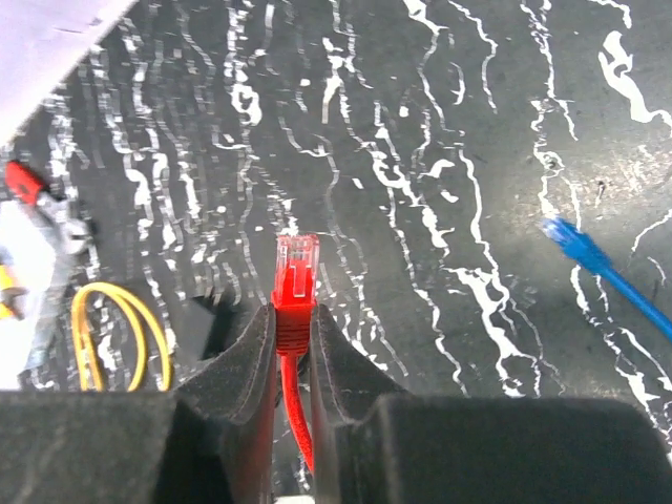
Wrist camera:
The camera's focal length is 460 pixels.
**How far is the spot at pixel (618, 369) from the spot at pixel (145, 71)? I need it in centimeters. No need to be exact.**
Straight line: 48 centimeters.

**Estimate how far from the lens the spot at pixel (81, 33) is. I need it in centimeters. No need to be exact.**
The spot at pixel (81, 33) sits about 51 centimeters away.

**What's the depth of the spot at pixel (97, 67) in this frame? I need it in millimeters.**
Looks like 512 millimeters.

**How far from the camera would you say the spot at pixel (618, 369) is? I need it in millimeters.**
The depth is 264 millimeters.

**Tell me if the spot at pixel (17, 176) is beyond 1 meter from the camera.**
No.

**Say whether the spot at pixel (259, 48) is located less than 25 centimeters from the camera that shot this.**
No.

